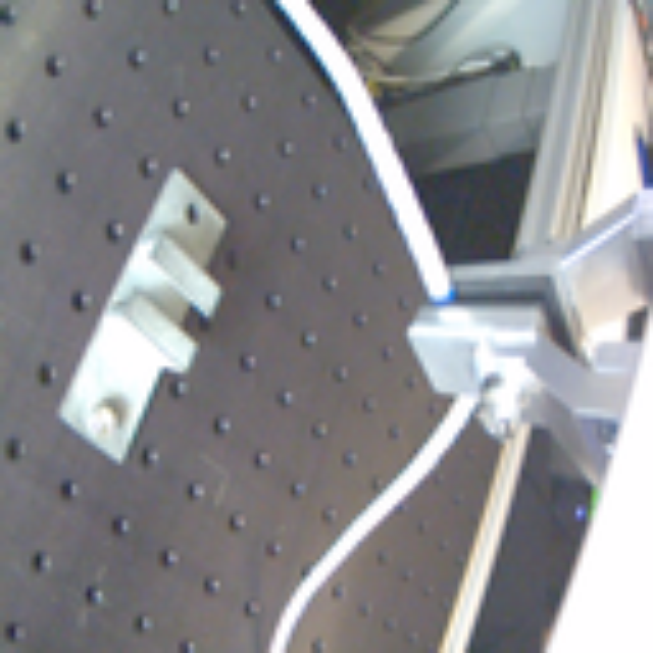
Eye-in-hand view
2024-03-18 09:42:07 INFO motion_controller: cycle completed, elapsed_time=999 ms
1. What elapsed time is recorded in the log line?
999 ms
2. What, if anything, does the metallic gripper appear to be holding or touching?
A white cable
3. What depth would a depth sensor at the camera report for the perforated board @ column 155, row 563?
About 21.8 cm
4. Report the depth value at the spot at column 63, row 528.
About 19.3 cm
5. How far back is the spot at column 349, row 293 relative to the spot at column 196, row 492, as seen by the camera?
About 5.4 cm
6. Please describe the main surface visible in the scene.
A dark board with a grid of holes
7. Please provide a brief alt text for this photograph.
Metal bracket and white cable at a perforated board
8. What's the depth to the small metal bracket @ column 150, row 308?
About 18.6 cm
